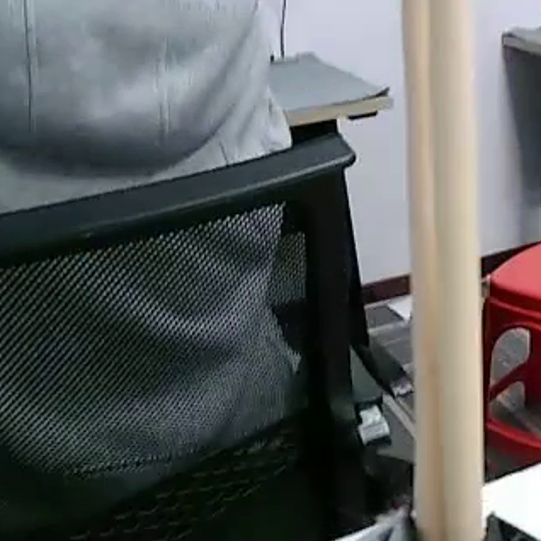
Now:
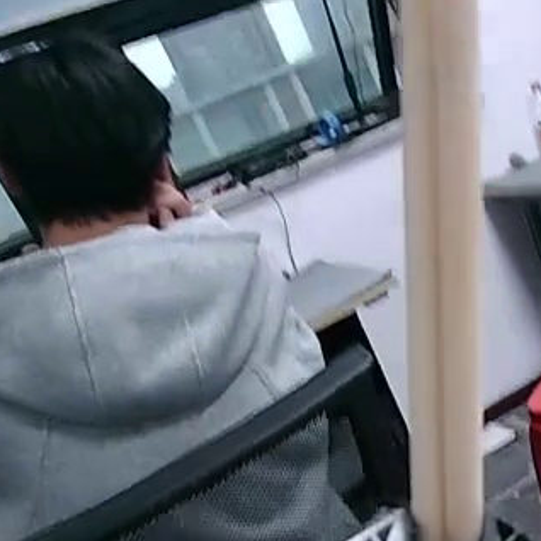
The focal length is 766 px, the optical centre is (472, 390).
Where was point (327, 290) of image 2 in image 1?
[311, 87]
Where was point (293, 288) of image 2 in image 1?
[275, 72]
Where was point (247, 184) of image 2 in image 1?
out of view
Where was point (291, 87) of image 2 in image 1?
out of view
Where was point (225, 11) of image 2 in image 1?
out of view
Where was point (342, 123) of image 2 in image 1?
out of view
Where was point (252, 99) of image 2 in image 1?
out of view
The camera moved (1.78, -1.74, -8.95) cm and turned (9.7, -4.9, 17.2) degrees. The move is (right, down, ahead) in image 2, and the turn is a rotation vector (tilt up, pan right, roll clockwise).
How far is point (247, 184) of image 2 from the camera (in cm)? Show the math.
In image 1: out of view, so can't triangulate
Estimated depth ≈ 197.1 cm
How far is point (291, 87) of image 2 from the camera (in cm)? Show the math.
In image 1: out of view, so can't triangulate
Estimated depth ≈ 216.3 cm
